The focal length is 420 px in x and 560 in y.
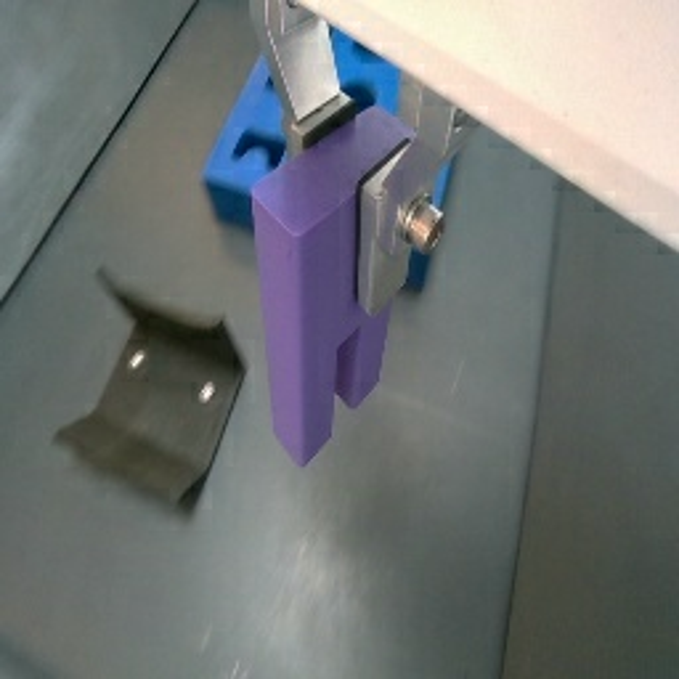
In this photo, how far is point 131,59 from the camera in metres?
0.525

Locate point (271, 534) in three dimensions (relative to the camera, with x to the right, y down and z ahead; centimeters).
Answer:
(-4.8, 11.7, 33.2)

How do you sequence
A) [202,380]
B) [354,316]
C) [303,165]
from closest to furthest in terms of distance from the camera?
[303,165], [354,316], [202,380]

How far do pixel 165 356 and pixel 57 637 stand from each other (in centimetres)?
18.4

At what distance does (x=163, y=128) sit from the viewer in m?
0.505

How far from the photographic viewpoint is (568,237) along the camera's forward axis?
1.285ft

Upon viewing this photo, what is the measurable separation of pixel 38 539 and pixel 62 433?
7.3 cm

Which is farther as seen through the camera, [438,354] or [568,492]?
[438,354]

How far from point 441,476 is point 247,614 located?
0.172 m

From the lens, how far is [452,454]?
0.343 metres

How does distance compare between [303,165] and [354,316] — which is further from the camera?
[354,316]

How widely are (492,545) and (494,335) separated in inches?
5.45

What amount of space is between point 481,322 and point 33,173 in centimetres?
48.8

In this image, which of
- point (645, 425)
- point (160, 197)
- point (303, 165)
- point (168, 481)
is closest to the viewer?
point (303, 165)

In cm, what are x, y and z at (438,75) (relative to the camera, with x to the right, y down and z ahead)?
(2.0, -3.8, 7.8)

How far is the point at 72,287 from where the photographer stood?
0.431m

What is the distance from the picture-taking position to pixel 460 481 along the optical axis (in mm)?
335

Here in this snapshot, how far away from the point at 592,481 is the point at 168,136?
0.508 m

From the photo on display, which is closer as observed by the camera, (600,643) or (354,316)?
(354,316)

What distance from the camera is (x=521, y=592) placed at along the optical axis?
29.4cm

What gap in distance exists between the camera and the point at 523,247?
0.408 meters

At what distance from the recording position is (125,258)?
44.0 cm

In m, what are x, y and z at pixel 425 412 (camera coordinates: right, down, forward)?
(0.081, 0.047, 0.358)
